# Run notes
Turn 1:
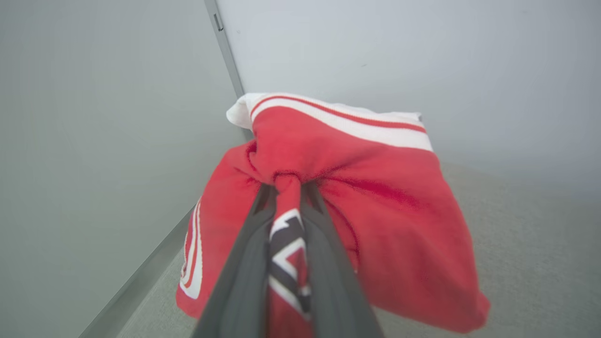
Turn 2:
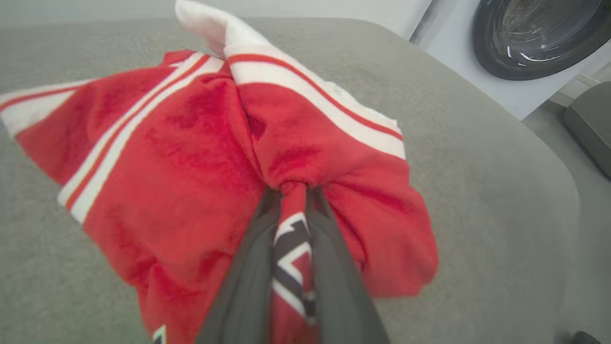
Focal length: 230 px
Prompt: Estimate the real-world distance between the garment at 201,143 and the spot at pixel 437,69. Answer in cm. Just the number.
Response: 43.3

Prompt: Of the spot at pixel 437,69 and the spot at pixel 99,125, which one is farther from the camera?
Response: spot at pixel 437,69

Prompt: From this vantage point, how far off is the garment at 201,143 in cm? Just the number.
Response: 9.4

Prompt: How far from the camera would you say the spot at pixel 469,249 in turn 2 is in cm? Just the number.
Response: 17.4

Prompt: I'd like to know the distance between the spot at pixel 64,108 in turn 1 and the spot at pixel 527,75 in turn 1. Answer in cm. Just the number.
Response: 71.8

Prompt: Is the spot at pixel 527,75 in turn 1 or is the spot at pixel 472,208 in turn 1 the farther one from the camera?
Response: spot at pixel 527,75 in turn 1

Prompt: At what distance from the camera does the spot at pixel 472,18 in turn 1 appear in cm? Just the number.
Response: 32.3

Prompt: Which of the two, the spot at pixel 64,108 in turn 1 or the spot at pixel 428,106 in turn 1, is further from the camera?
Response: spot at pixel 428,106 in turn 1

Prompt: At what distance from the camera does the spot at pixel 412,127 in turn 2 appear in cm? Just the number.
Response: 24.1

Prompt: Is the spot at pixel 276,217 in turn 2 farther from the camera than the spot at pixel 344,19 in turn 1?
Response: no

